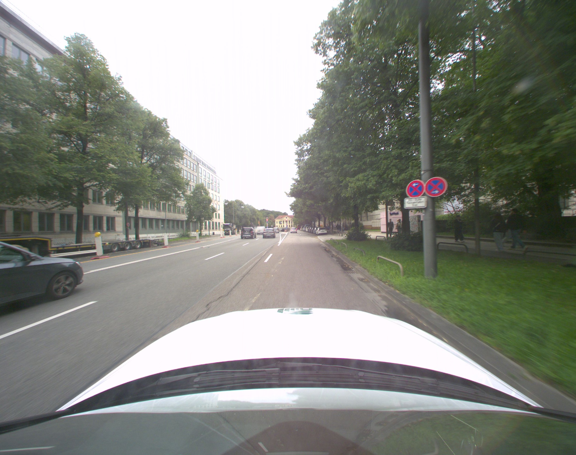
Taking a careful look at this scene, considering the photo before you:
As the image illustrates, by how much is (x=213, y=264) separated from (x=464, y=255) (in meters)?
9.88

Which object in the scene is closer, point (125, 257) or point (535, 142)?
point (535, 142)

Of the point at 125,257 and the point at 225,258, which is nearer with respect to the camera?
the point at 225,258

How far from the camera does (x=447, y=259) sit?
7.51 metres

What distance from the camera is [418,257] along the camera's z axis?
814 cm

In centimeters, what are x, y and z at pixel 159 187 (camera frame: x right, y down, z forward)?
(-1573, -454, 2546)

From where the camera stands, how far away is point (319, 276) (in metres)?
6.64

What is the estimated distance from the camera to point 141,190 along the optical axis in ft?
81.0

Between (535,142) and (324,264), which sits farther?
(324,264)

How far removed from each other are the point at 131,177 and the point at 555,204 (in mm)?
31232

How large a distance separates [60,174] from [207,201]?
29866mm

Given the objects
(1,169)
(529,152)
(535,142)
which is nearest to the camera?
(529,152)

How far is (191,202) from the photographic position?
4502cm

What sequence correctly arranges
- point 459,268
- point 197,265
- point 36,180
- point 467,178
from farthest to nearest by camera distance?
1. point 36,180
2. point 197,265
3. point 467,178
4. point 459,268

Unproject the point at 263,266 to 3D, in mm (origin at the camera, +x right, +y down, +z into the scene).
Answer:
(-1143, 1590, 8669)

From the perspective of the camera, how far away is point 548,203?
44.1 ft

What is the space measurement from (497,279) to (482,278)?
0.26 metres

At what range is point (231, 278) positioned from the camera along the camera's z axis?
6.55m

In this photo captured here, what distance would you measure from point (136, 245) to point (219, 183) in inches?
2414

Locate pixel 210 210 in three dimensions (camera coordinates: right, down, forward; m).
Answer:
(-18.14, -3.45, 48.00)

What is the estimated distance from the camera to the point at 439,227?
21.1 m

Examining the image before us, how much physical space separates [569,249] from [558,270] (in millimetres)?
1704

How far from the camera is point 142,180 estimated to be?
19519mm
